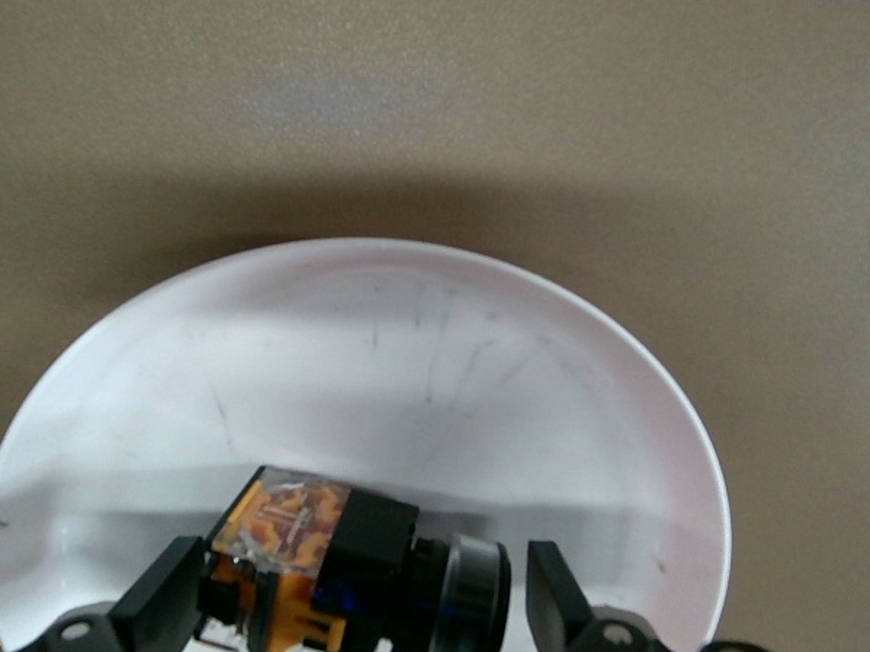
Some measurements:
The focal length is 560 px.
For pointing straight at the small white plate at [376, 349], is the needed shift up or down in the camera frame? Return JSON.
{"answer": "up"}

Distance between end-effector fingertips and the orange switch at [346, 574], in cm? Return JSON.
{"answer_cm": 4.4}

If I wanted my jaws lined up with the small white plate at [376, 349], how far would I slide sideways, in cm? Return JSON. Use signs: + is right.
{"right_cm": 0.3}

